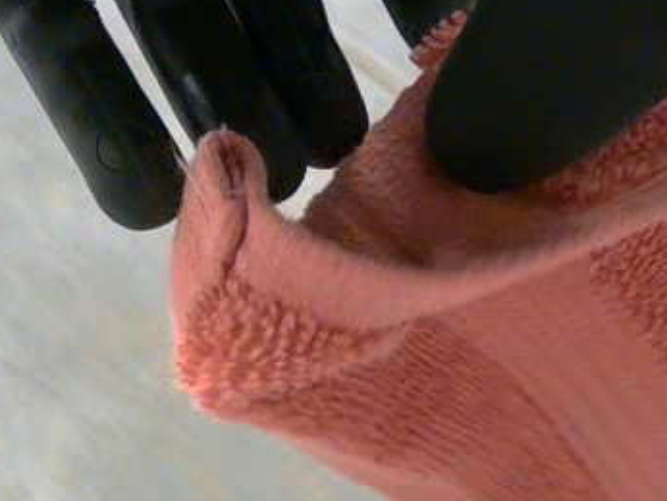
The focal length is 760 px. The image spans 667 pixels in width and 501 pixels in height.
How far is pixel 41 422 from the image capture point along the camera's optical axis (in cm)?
64.4

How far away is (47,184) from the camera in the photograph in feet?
2.43

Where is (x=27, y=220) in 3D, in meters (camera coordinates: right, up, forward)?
(-0.294, 0.029, 0.732)

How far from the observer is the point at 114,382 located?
0.64 m

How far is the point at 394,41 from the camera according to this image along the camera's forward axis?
2.249 feet

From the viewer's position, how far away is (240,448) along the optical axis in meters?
0.58

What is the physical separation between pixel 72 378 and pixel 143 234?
139mm

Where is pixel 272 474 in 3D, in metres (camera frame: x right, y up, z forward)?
(-0.045, -0.166, 0.570)

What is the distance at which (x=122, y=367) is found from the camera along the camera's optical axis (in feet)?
2.11

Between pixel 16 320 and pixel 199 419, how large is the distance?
0.702ft

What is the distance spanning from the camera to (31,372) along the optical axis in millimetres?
666

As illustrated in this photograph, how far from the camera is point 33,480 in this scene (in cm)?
62.7

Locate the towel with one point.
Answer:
(652, 380)

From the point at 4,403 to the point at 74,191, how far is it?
0.20 m
